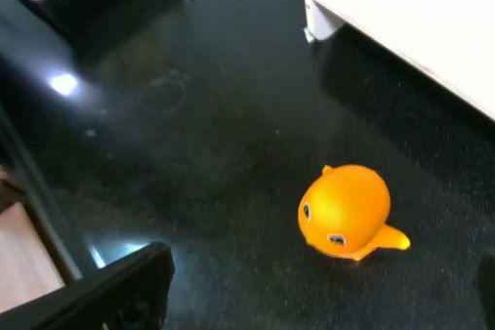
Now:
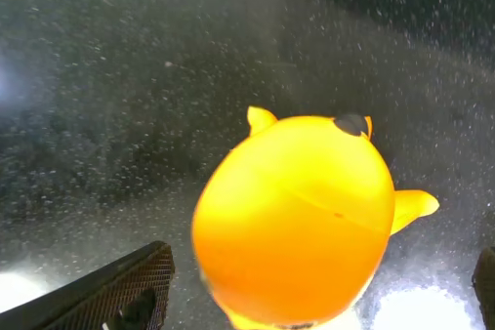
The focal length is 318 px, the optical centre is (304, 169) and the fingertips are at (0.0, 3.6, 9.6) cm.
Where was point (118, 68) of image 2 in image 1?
[247, 126]
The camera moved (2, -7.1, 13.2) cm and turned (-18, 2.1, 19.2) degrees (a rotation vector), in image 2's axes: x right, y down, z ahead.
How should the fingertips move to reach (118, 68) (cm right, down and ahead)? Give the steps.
Match in image 1: (247, 126)
Lens distortion: small
Without the rotation = (247, 126) rotated by (18, -2.1, -19.2) degrees = (200, 44)
Parallax in x = 200 - 118 = 82 px
Pixels from centre = 200 - 304 = -104 px
Depth = (focal length * move right - pixels from centre * move ahead) / parallax = (318 * 2 - (-104) * 13.2) / 82 = (636 - (-1372.8)) / 82 = 2008.8 / 82 = 24.5 cm
Right of the camera ~ -14.5 cm
Down from the camera ~ -7.9 cm
From the fingertips = (right, down, depth) - fingertips = (-14.5, -7.9, 24.5) - (0.0, 3.6, 9.6) = (-14.5, -11.5, 14.9) cm
Between the fingers? no
